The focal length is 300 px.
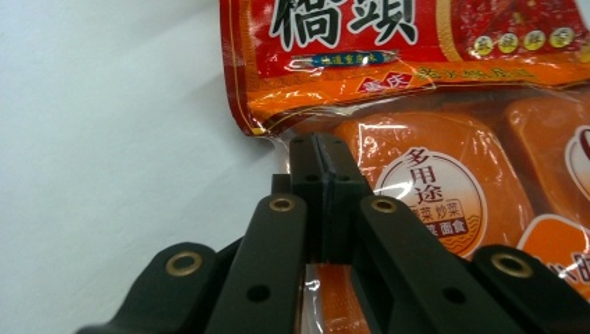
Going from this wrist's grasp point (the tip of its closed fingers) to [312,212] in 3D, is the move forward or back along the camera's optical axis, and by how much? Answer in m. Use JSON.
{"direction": "back", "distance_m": 0.029}

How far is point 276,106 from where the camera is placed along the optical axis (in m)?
0.112

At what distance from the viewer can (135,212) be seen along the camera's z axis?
10.9 cm

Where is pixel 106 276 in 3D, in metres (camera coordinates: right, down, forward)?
(-0.063, 0.036, 0.100)

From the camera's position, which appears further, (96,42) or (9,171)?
(96,42)

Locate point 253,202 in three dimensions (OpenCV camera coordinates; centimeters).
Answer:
(-1.6, 1.3, 11.4)

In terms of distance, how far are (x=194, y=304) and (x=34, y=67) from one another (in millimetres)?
142

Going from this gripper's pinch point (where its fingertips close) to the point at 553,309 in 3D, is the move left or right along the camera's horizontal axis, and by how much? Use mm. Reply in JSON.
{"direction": "right", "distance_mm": 33}

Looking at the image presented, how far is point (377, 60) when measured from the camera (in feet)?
0.443

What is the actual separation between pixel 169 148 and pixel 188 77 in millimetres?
36

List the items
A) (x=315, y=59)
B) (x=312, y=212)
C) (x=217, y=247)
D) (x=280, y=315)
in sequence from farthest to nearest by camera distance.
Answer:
(x=315, y=59), (x=217, y=247), (x=312, y=212), (x=280, y=315)

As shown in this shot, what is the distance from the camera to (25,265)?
9.9 cm

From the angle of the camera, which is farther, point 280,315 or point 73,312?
point 73,312

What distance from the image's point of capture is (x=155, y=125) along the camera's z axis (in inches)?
4.86

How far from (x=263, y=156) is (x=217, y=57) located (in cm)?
5.9

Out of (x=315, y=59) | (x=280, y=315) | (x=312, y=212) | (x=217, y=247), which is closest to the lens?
(x=280, y=315)

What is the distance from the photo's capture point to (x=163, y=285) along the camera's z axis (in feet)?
0.177

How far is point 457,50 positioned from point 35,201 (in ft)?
0.609

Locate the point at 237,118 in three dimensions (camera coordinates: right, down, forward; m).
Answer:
(-0.023, -0.019, 0.120)

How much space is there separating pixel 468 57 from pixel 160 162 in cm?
14.6

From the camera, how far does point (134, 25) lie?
14.4cm

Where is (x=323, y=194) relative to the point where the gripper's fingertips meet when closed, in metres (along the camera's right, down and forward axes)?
(-0.002, 0.005, -0.029)

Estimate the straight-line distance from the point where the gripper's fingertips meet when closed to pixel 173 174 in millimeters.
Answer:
57

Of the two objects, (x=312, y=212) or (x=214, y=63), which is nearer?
(x=312, y=212)

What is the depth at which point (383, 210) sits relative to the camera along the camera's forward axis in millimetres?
74

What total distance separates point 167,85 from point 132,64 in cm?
2.0

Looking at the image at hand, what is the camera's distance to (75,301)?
0.096 m
